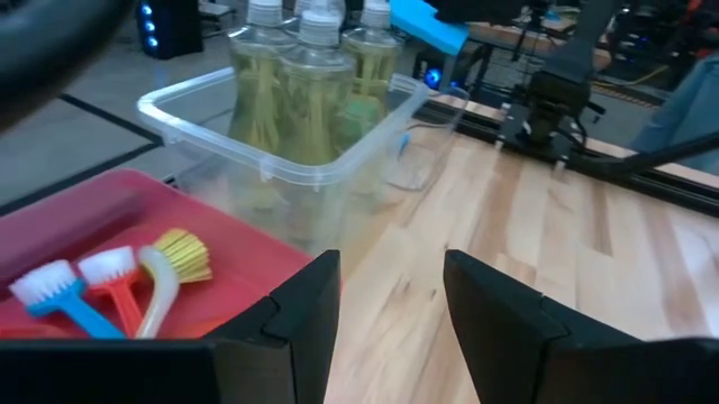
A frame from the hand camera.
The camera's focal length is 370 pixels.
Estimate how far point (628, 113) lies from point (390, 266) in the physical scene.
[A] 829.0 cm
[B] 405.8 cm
[B] 405.8 cm

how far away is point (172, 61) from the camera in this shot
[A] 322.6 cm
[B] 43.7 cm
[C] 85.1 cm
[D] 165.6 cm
[A] 322.6 cm

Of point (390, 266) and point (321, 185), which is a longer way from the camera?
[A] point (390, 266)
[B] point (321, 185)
[A] point (390, 266)

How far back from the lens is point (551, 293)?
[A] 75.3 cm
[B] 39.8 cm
[B] 39.8 cm

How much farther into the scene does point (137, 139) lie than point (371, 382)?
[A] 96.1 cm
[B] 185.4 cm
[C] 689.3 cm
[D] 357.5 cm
[B] 185.4 cm

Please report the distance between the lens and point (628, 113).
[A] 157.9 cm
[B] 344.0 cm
[B] 344.0 cm

